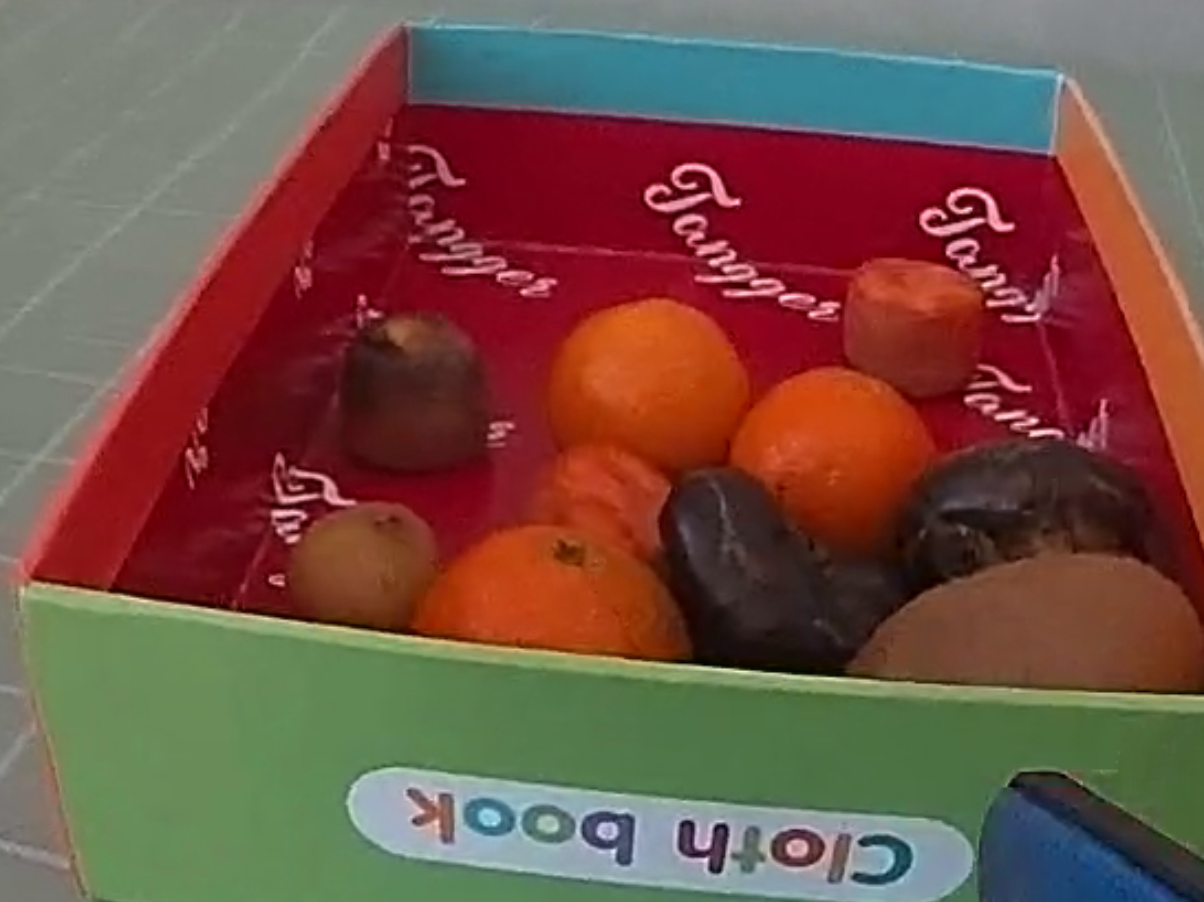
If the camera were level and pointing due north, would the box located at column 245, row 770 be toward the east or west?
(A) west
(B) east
A

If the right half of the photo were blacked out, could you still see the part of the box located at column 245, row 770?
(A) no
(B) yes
B

